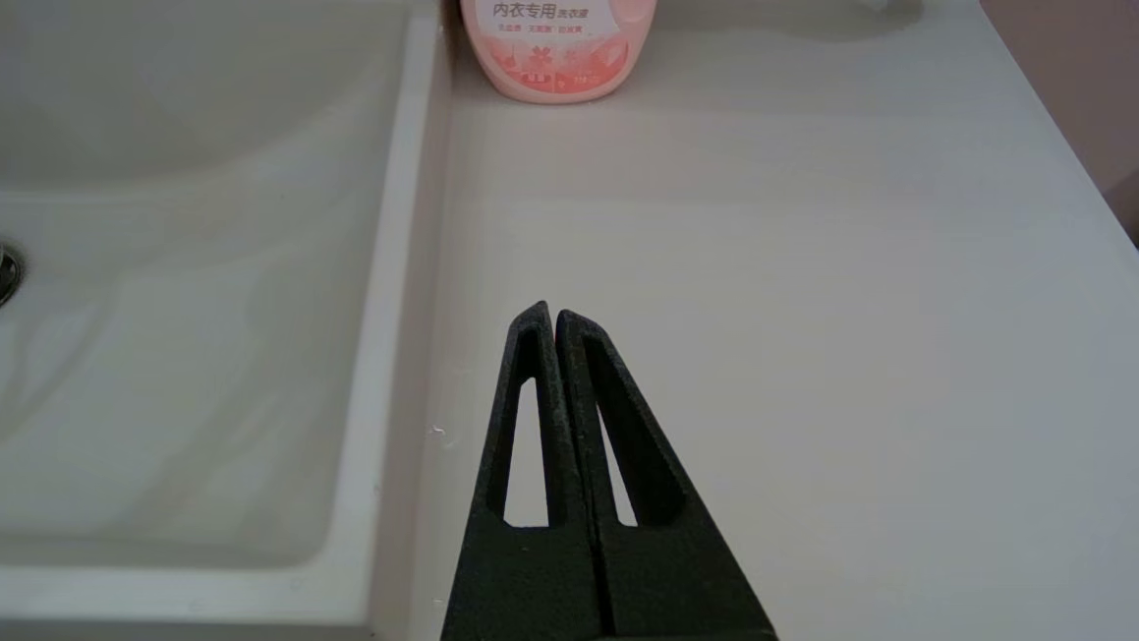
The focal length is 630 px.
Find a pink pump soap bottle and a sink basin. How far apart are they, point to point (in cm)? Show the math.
Pink pump soap bottle: at (555, 47), depth ≈ 35.1 cm
Sink basin: at (153, 434), depth ≈ 32.9 cm
Gap in the image plane ≈ 30.1 cm
Depth gap = 35.1 − 32.9 = 2.2 cm
Total distance = √(gap in the image plane² + depth gap²) = √(30.1² + 2.2²) = 30.2 cm
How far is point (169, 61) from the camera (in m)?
0.374
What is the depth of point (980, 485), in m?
0.267
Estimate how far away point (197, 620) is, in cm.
19.5
